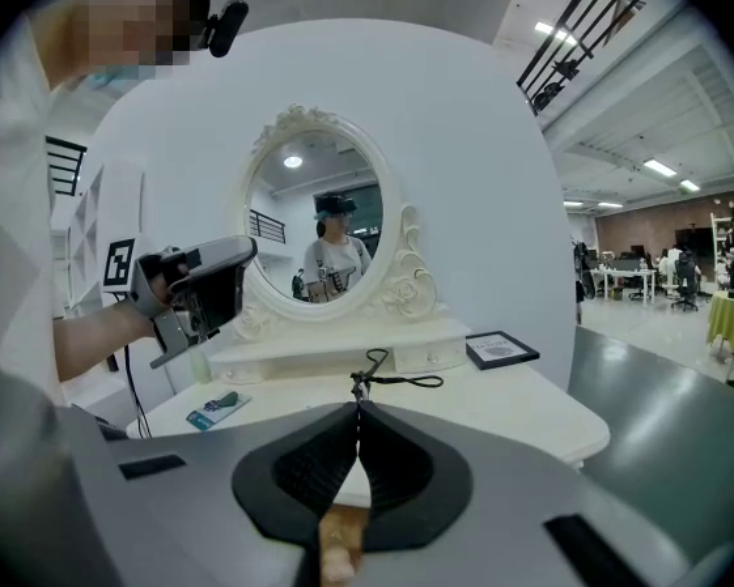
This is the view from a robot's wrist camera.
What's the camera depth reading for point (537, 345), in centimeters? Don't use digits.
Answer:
Fifty-four centimetres.
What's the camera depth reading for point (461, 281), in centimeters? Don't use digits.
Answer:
Fifty-four centimetres.
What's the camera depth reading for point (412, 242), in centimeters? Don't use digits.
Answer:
Fifty-two centimetres.
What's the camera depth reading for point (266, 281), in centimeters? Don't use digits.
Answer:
Sixty centimetres.
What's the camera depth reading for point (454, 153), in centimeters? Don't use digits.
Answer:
Fifty centimetres.
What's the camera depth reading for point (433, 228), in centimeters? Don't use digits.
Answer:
Fifty-two centimetres.
